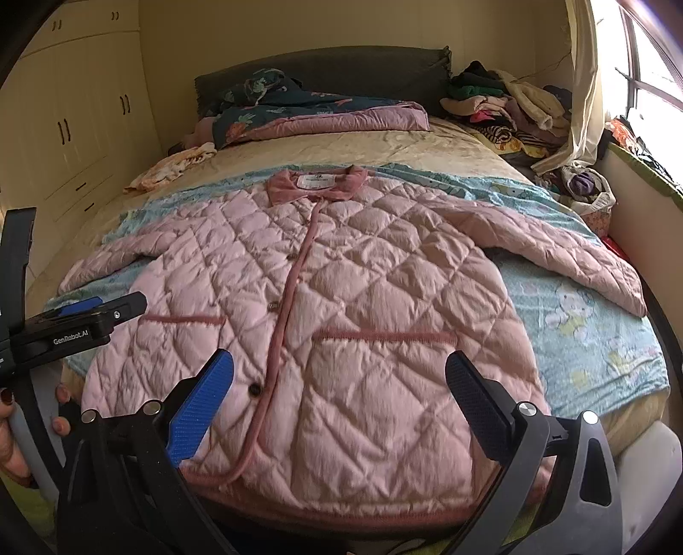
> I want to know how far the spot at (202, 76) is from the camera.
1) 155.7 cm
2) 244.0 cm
1
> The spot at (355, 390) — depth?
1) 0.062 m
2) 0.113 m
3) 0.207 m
3
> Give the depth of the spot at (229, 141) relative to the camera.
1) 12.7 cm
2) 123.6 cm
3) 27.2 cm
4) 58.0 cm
2
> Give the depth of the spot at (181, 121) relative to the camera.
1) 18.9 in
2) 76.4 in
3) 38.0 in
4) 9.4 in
2
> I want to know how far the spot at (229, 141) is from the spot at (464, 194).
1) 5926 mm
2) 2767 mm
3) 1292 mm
3
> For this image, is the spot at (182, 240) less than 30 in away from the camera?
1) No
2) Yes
2
